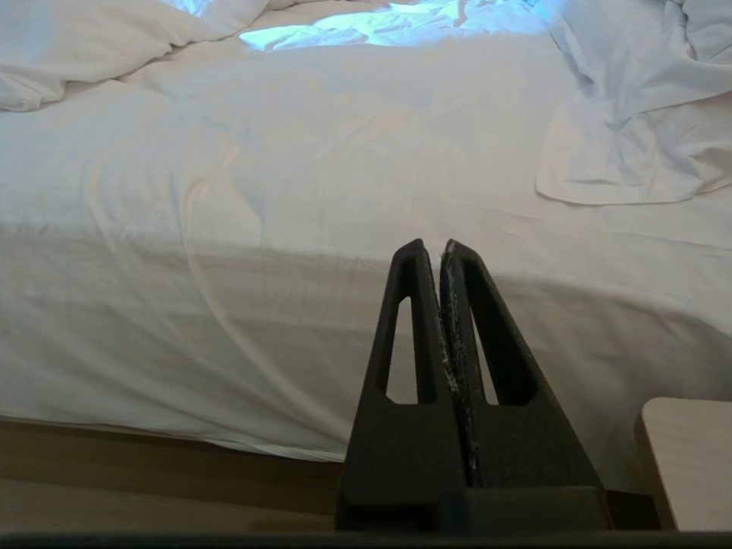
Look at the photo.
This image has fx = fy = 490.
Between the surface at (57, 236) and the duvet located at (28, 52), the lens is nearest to the surface at (57, 236).
